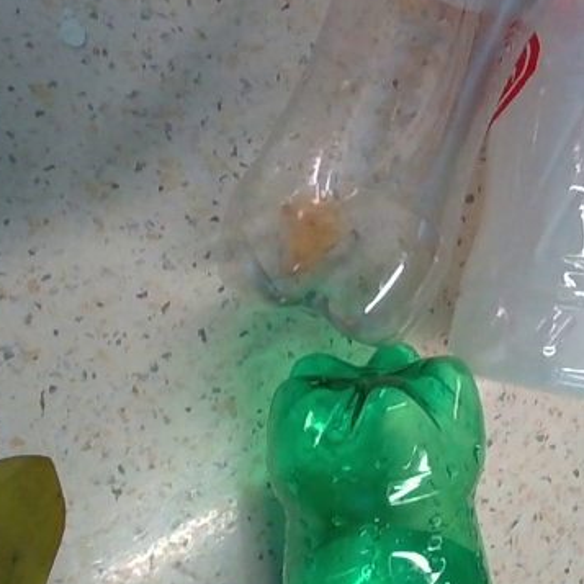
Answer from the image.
Prompt: Does a tool sliding straight from the green bottle near (375, 499) to the white-labelled bottle near (579, 197) move toward the image's right edge?
Response: yes

Prompt: For a vector drawn from the white-labelled bottle near (579, 197) to the green bottle near (375, 499) in image coordinates, does its horizontal component point left or right?
Response: left

